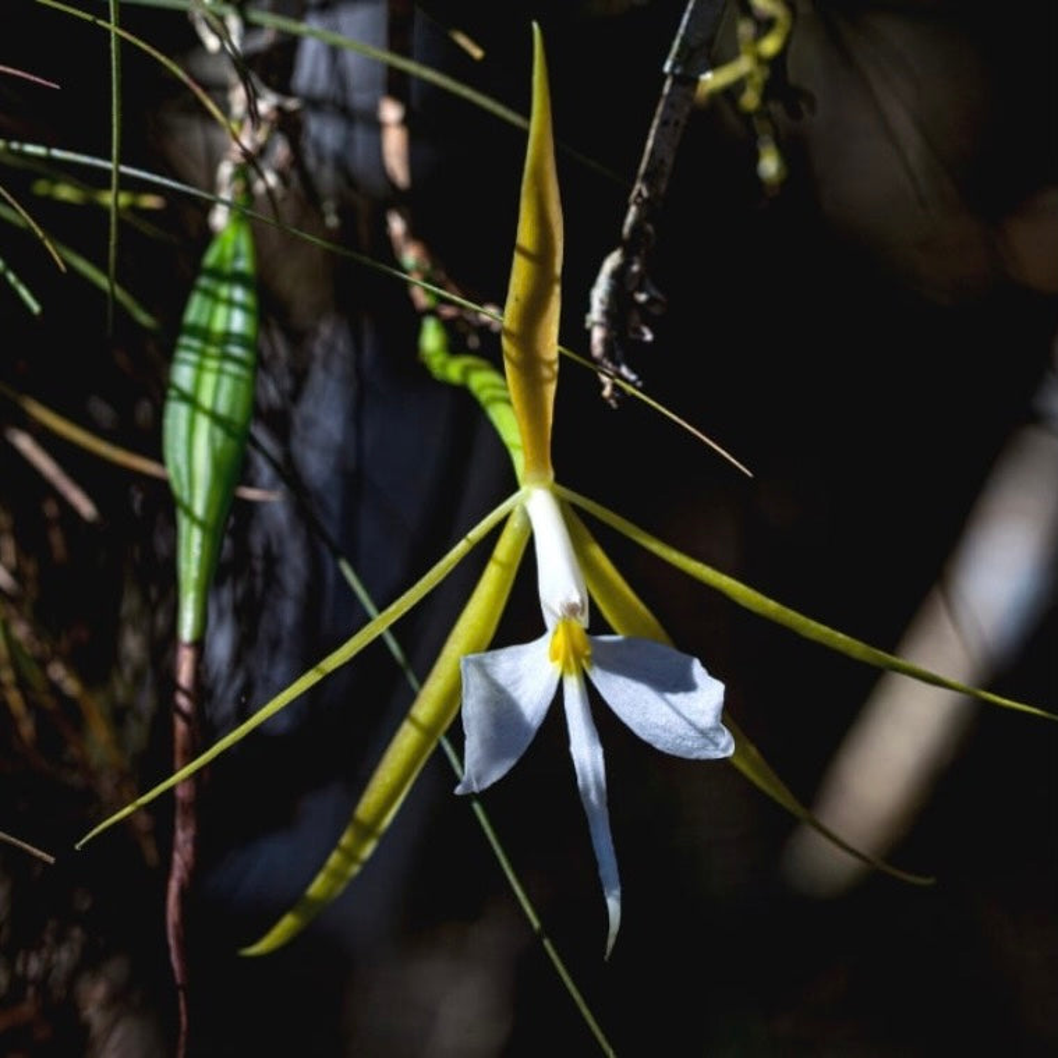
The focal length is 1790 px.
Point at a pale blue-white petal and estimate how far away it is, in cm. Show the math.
Location: (593, 792)
Edge pixels: (573, 675), (609, 951)
Size in pixels = sqrt((609 - 573)^2 + (951 - 675)^2) = 278 px
True size: about 2.7 cm
Distance from the camera = focal length * true size / size in pixels = 1790 * 2.7 / 278 = 17.4 cm
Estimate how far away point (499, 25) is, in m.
0.244
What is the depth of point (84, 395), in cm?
23.8
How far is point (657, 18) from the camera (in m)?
0.253
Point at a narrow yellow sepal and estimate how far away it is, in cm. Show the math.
Location: (537, 283)
Edge pixels: (533, 480), (537, 28)
Size in pixels = sqrt((537 - 533)^2 + (480 - 28)^2) = 452 px
True size: about 4.2 cm
Distance from the camera = focal length * true size / size in pixels = 1790 * 4.2 / 452 = 16.6 cm
